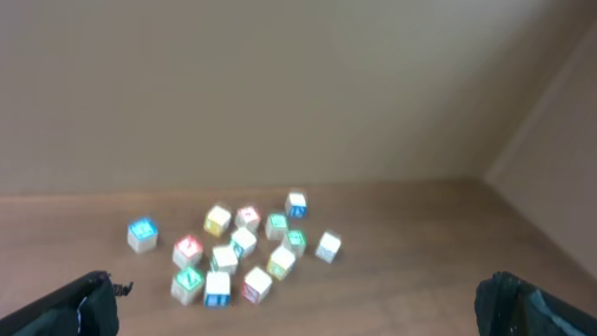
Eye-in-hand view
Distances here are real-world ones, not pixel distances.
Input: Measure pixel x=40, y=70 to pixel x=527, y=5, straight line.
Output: around 843 mm
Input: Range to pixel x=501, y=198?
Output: around 1033 mm
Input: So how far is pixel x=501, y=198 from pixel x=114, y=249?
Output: around 949 mm
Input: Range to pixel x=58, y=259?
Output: around 501 mm
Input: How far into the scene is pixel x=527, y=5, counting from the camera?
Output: around 736 mm
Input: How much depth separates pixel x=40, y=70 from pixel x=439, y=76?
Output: around 291 mm
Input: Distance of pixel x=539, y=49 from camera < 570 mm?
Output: no
